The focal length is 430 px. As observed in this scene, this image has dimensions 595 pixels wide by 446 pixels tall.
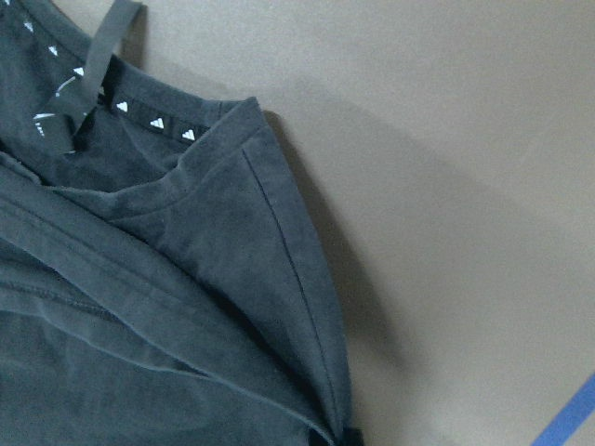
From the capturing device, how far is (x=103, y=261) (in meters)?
0.215

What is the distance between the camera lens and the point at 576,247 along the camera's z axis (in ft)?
0.595

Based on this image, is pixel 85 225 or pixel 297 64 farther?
pixel 85 225

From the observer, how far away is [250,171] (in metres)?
0.198

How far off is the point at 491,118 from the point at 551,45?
3.6 centimetres

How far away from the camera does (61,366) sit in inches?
9.62

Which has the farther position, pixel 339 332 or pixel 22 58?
pixel 22 58

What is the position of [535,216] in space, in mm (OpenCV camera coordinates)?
(101, -2, 184)

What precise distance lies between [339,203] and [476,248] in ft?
0.212

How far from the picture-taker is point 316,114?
201 millimetres

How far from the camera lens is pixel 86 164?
23.5 cm

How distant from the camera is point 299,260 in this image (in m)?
0.186

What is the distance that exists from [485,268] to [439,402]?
6.9cm

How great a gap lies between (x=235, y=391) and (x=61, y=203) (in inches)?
5.29

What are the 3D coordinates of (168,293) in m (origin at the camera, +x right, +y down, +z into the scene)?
(-0.061, 0.034, 0.203)

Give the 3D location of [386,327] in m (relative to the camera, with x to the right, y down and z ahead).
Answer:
(0.042, 0.051, 0.207)

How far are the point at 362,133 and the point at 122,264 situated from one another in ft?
0.434

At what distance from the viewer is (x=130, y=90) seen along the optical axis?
221mm

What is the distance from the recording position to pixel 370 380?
212 millimetres

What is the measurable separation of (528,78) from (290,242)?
0.120 m

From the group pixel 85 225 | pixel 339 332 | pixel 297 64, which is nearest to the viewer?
pixel 339 332

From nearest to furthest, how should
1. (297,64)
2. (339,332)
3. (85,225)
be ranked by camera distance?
(339,332)
(297,64)
(85,225)

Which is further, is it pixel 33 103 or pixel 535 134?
pixel 33 103
